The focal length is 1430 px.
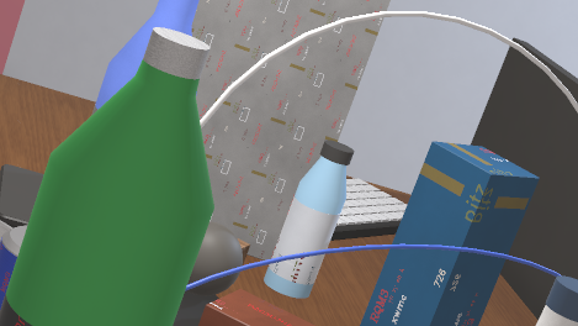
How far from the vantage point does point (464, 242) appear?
4.115ft

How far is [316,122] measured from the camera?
1.41m

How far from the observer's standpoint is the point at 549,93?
1.74 meters

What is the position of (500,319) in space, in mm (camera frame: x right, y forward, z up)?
(229, 1535, -168)

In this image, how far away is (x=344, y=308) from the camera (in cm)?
139.4

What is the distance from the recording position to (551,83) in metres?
1.74

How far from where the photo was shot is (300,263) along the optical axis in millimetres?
1363

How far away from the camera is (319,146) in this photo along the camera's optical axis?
141.4 cm

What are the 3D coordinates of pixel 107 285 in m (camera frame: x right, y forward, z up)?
(-0.089, 0.710, -0.061)

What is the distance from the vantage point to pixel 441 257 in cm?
126.8

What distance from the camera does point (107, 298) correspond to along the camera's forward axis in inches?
28.03
